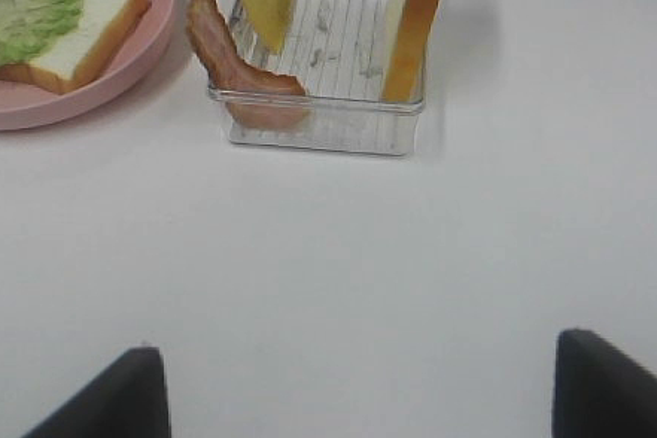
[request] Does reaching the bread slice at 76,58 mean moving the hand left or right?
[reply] My answer: left.
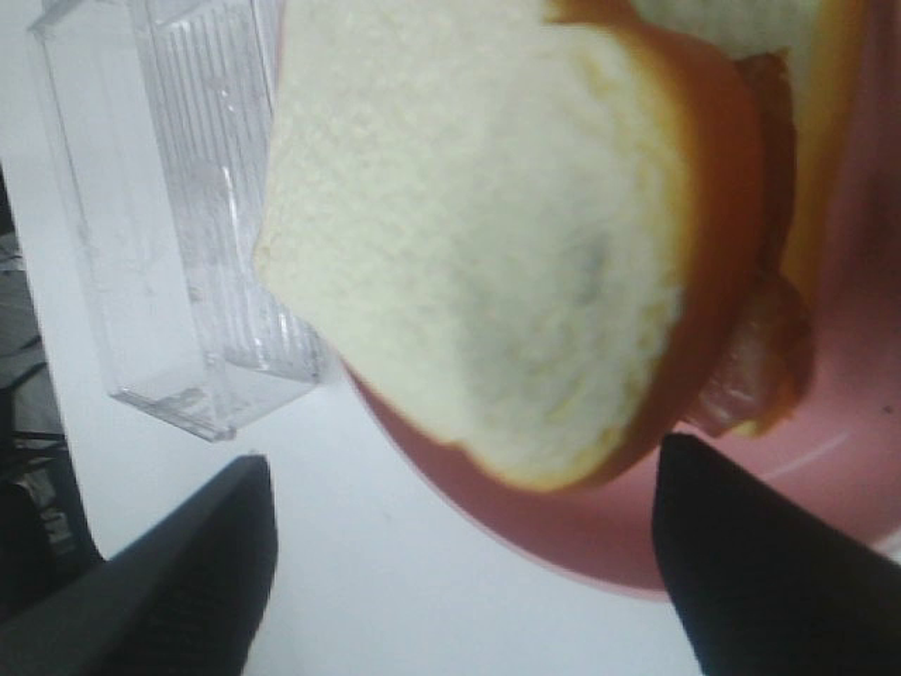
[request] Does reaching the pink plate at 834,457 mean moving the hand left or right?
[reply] My answer: right.
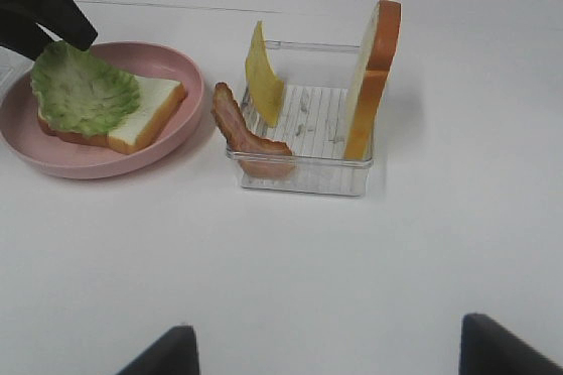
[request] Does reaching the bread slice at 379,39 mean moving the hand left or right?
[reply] My answer: right.
